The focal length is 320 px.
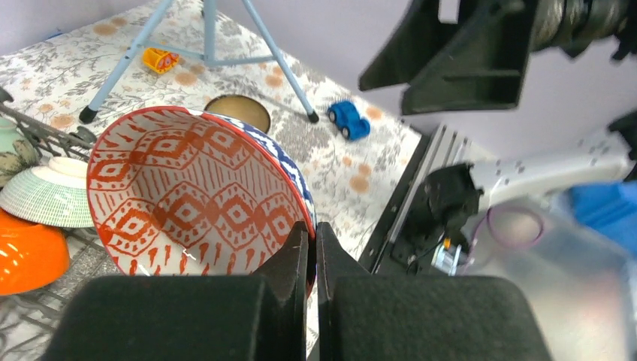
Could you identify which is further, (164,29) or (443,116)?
(443,116)

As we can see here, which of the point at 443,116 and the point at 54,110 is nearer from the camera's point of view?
the point at 54,110

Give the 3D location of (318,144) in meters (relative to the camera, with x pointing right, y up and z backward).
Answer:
(-0.004, 0.078, -0.649)

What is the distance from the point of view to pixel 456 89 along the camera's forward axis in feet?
0.722

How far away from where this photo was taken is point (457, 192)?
1.566 ft

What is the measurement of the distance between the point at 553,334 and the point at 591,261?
234mm

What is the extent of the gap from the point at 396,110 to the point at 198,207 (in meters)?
0.683

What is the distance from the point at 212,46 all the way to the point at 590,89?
72.3 centimetres

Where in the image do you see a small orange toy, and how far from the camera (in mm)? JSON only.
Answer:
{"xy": [161, 59], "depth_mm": 609}

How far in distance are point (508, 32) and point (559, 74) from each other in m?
0.548

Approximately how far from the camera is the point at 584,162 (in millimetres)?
436

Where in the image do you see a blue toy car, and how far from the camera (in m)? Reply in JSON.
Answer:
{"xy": [349, 120], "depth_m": 0.668}

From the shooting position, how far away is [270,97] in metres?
0.687

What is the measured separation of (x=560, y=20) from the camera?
9.16 inches

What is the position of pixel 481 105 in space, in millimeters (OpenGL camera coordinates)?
(112, 54, -223)

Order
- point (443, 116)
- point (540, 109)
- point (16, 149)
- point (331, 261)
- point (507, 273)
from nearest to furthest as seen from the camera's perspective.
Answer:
1. point (331, 261)
2. point (16, 149)
3. point (507, 273)
4. point (540, 109)
5. point (443, 116)

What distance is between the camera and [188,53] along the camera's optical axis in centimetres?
59.7

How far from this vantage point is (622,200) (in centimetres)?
66.9

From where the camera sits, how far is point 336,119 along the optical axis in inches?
26.97
